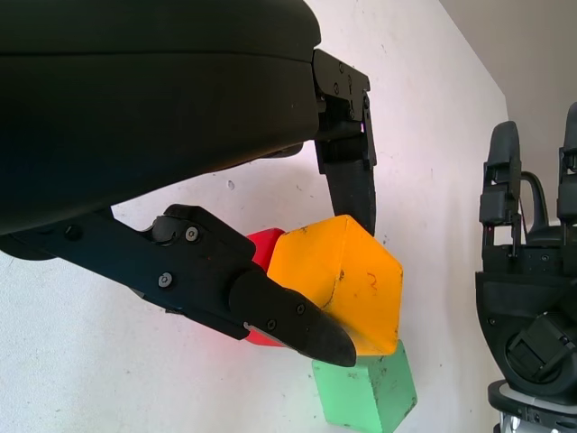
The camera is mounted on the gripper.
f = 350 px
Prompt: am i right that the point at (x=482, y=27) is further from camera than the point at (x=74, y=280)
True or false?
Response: True

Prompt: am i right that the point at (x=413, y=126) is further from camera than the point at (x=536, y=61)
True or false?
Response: False

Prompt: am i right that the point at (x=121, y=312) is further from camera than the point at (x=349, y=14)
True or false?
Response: False

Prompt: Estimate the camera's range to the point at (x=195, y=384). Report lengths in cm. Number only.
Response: 18.9

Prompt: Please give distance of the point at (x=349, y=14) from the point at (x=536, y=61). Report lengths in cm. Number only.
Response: 49.0

